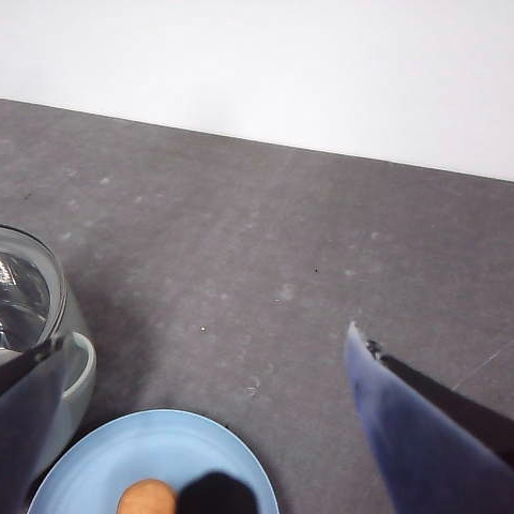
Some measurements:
pointing at the plate near x=172, y=447: required horizontal and vertical move 3.2 centimeters left / 24.6 centimeters down
